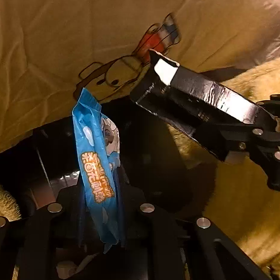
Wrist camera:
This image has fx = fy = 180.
Please report the distance between the lens and the spot at pixel 119,223.
Options: 8 centimetres | 6 centimetres
8 centimetres
Let me check the distance from the spot at pixel 87,23 to the blue snack wrapper located at 94,156.
Options: 4 centimetres | 17 centimetres | 37 centimetres | 8 centimetres
8 centimetres
Which of these is closer to the viewer: the blue snack wrapper located at 94,156 or the bin located at 53,161?
Options: the bin | the blue snack wrapper
the blue snack wrapper
At what distance from the camera does the spot at pixel 77,138 appear?
Options: 39 centimetres | 78 centimetres | 10 centimetres | 20 centimetres
10 centimetres
Does the spot at pixel 87,23 lie farther from the camera than the spot at pixel 236,211?
Options: Yes | No
No
which is nearer, the spot at pixel 143,91 or the spot at pixel 235,131
Options: the spot at pixel 235,131 | the spot at pixel 143,91
the spot at pixel 235,131
